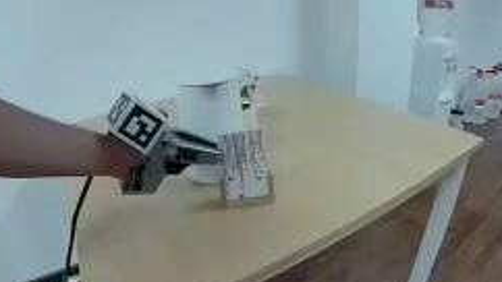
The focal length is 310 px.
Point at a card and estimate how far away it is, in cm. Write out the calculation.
Pixel: (243, 166)
Edge pixels: (245, 129), (248, 204)
Size in pixels = √((248 - 245)² + (204 - 129)²) = 75 px
Actual size ≈ 13.9 cm
Depth = focal length × actual size / size in pixels = 310 × 13.9 / 75 = 57.5 cm
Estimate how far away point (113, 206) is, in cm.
60.0
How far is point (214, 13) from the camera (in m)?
1.183
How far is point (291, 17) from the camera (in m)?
1.358
